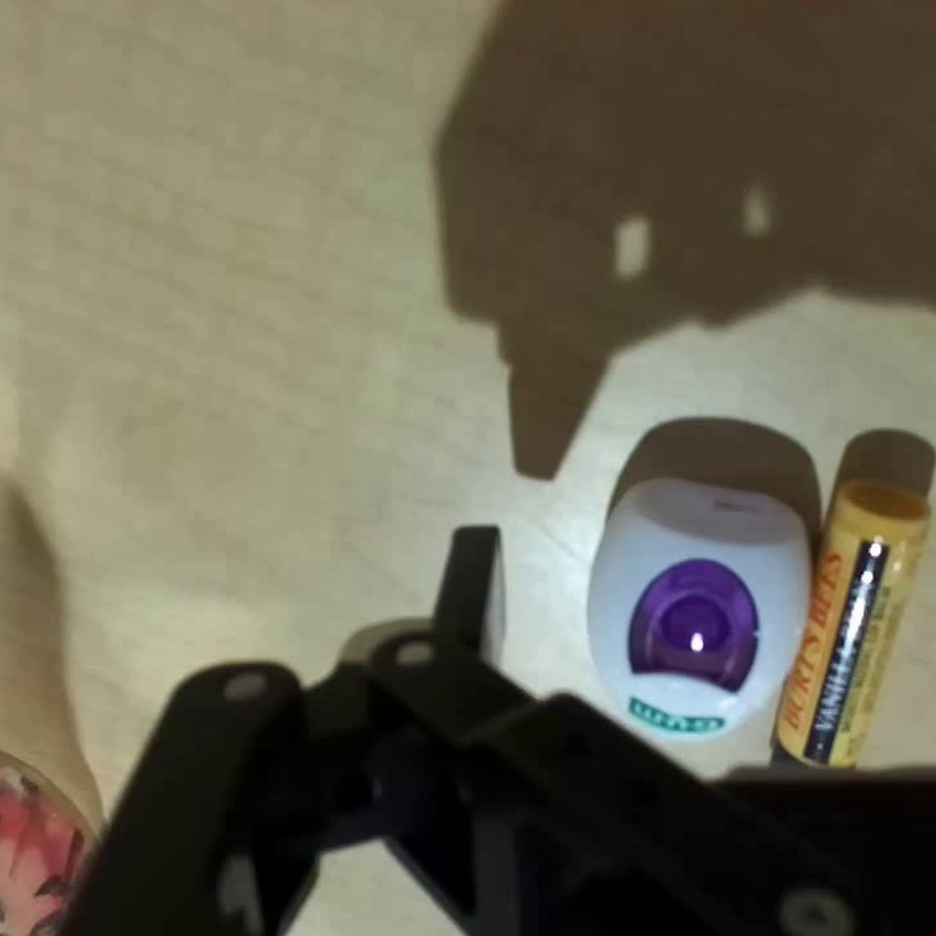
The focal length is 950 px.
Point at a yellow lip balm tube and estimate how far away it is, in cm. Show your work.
Pixel: (858, 610)
Endpoints: (808, 613), (895, 635)
Size in the image = sqrt((895 - 808)^2 + (635 - 613)^2) = 90 px
Physical size: about 1.5 cm
Depth = focal length * physical size / size in the image = 950 * 1.5 / 90 = 15.8 cm
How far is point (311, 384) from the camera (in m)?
0.18
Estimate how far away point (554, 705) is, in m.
0.10
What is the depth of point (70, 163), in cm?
16.8
